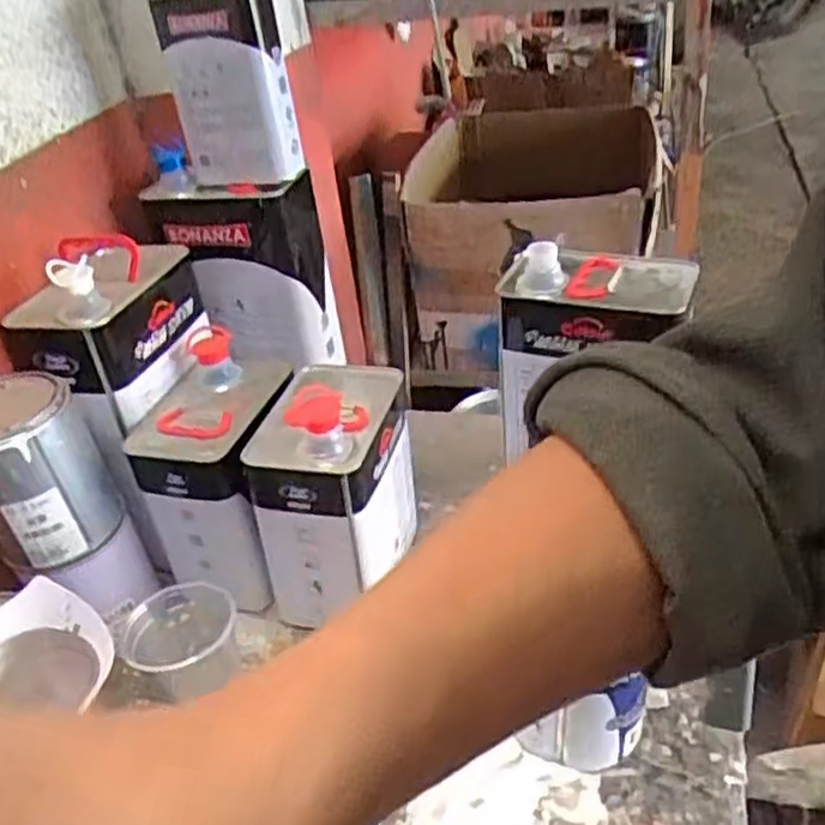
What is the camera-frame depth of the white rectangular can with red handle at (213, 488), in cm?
80.4
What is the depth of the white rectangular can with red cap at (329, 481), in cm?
76.0
